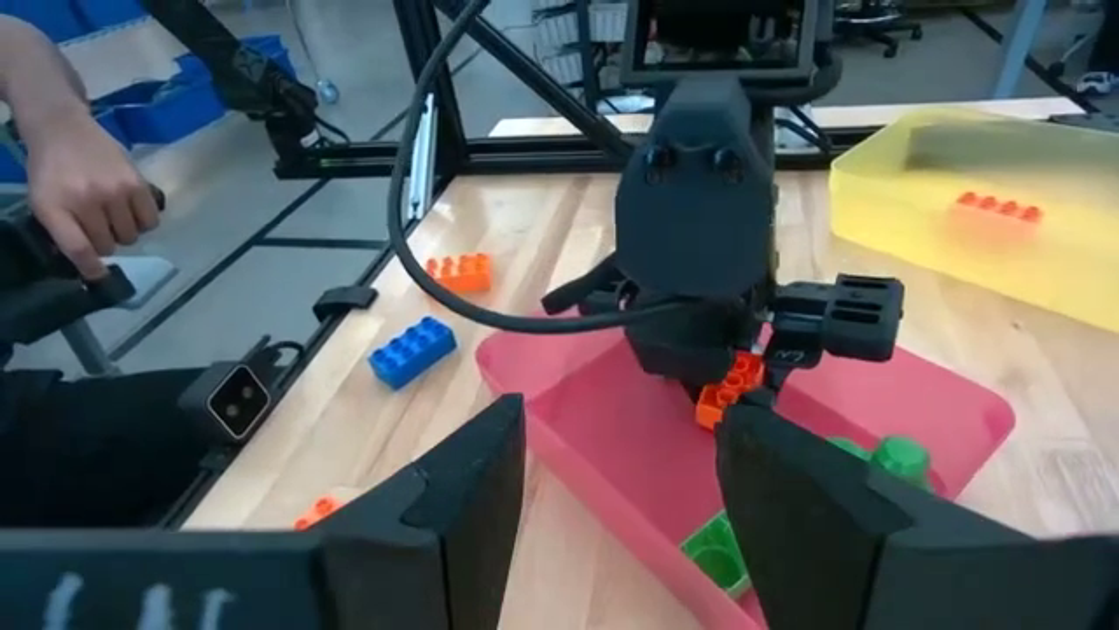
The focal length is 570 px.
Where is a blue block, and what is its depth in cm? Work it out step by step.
Location: (403, 359)
Opposite edges: (378, 375), (448, 329)
Size in the image = sqrt((448 - 378)**2 + (375 - 329)**2) = 84 px
Real size ~ 6.6 cm
Distance = focal length * real size / size in the image = 570 * 6.6 / 84 = 44.8 cm
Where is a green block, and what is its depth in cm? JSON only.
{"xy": [708, 545], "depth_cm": 28.1}
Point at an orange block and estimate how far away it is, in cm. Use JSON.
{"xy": [747, 377], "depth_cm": 34.3}
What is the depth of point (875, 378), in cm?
34.3
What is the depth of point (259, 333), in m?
2.073
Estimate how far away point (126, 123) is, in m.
3.011
